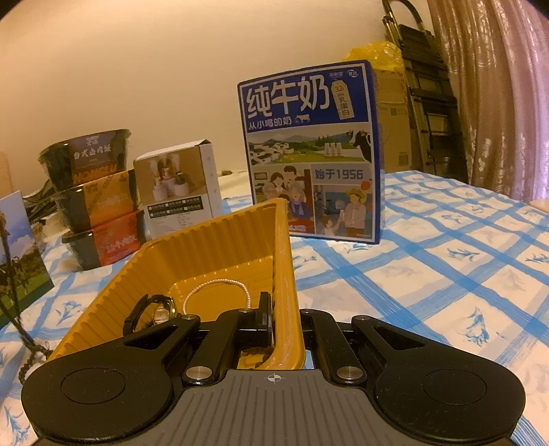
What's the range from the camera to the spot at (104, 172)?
About 40.3 cm.
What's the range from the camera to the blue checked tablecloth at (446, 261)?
About 29.5 cm.
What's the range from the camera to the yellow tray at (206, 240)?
About 29.5 cm.
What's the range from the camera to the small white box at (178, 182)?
About 42.3 cm.
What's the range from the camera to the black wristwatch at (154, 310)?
About 22.2 cm.
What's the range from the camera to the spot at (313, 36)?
About 108.5 cm.
